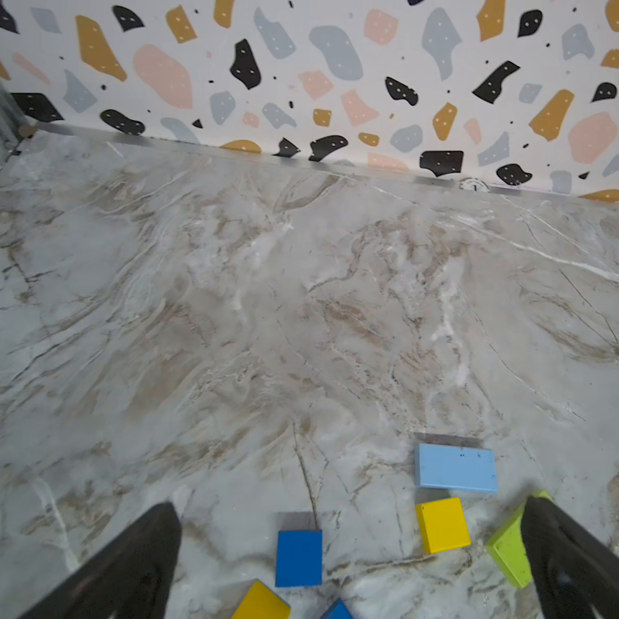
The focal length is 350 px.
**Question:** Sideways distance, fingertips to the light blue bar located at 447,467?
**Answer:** Right by 74 millimeters.

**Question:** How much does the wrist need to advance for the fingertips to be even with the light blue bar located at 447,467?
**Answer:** 133 millimeters.

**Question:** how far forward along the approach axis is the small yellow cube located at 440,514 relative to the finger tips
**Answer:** 107 millimeters.

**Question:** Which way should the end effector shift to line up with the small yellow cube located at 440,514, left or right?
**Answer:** Right.

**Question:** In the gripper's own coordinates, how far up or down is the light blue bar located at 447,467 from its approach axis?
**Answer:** Down by 124 millimeters.

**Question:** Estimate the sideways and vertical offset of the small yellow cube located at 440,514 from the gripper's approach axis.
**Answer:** Right by 65 millimeters, down by 140 millimeters.

